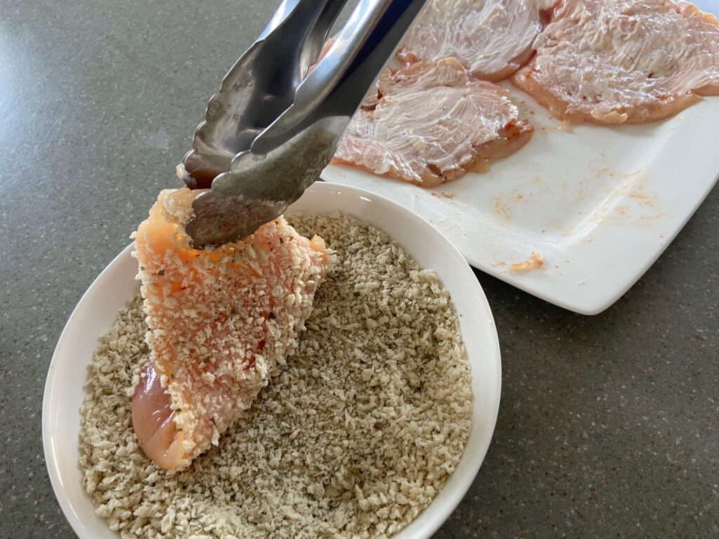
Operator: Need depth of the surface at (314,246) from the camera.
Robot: 0.334 m
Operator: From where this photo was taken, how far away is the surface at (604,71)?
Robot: 0.447 m
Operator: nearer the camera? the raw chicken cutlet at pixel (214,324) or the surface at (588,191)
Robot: the raw chicken cutlet at pixel (214,324)
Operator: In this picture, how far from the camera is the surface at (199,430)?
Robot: 0.293 m
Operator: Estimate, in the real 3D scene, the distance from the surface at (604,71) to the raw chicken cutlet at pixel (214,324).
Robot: 0.278 m
